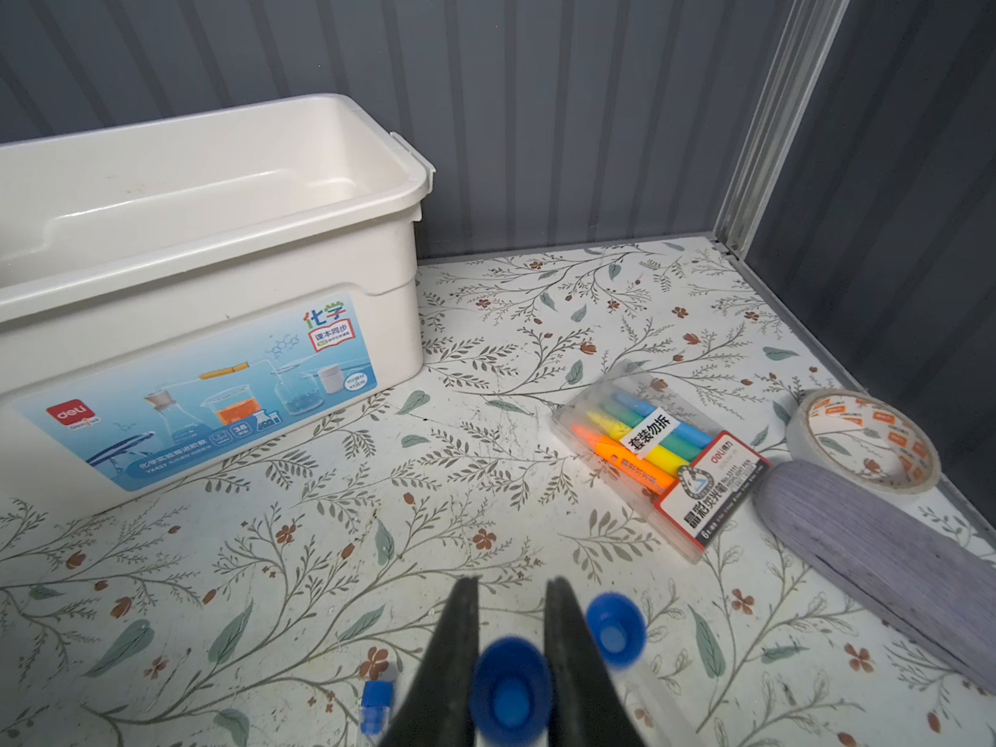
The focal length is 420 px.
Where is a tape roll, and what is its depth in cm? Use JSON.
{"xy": [849, 434], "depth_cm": 34.3}
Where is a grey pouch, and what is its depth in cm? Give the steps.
Position in the image: (907, 571)
Endpoints: (903, 633), (960, 547)
Size in the image = √((960 − 903)² + (633 − 547)²) = 103 px
Physical size ≈ 5.8 cm
Distance from the camera = focal length × physical size ÷ size in the image = 420 × 5.8 ÷ 103 = 23.7 cm
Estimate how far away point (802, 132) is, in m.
0.479
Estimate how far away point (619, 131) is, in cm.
49.5
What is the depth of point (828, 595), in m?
0.262
